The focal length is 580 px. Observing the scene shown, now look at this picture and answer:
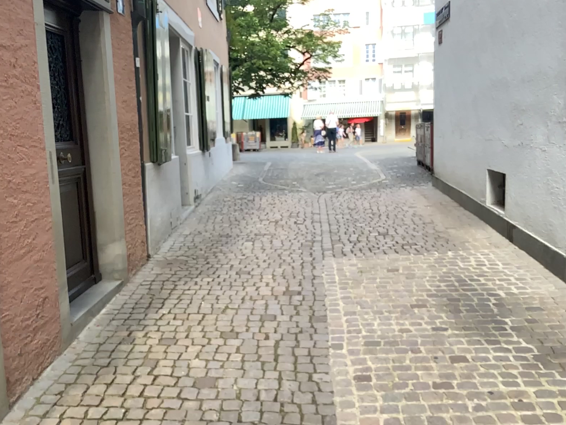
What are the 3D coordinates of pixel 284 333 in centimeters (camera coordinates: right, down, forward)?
(1, 73, 352)

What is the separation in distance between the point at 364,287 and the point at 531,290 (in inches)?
44.9

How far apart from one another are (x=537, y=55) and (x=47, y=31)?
3.66 meters

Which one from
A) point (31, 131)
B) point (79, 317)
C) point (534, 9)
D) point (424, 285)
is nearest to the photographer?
point (31, 131)

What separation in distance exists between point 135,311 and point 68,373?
2.99 feet

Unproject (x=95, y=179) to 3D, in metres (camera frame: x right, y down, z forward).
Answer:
(-1.38, -0.24, 4.22)

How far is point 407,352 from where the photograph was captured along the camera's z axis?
10.5ft

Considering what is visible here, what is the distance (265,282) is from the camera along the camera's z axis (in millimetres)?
4519

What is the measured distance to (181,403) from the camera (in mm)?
2714

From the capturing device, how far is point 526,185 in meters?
4.95

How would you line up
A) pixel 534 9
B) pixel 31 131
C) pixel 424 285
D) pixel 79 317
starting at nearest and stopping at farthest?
pixel 31 131, pixel 79 317, pixel 424 285, pixel 534 9

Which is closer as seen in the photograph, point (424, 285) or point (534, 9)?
point (424, 285)

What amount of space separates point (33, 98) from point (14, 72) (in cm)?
20

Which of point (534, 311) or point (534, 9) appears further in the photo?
point (534, 9)

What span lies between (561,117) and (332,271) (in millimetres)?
2035

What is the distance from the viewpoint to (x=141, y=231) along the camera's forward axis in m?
4.94

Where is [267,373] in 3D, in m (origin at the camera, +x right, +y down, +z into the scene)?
(-0.08, 0.84, 3.01)

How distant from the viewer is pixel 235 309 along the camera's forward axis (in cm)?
394

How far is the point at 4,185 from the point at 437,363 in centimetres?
233

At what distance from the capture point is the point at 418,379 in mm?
2895

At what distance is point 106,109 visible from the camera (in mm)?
4287

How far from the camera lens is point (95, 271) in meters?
4.25
